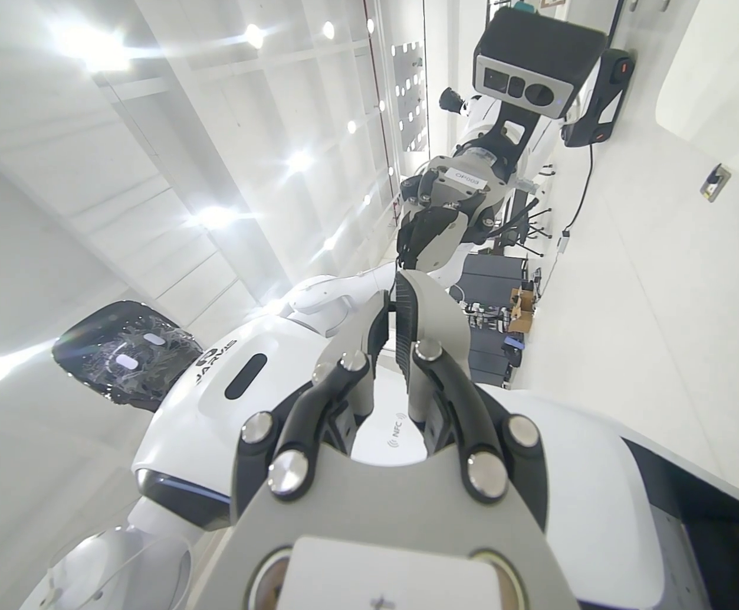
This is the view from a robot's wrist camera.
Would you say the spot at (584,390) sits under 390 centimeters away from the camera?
Yes.
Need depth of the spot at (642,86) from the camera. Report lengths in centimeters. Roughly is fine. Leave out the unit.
157
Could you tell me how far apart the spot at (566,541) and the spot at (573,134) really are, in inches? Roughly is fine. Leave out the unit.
116
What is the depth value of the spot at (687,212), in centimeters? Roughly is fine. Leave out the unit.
111
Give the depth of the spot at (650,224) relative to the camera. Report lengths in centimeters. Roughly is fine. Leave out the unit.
139
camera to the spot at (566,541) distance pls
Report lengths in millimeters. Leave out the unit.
221
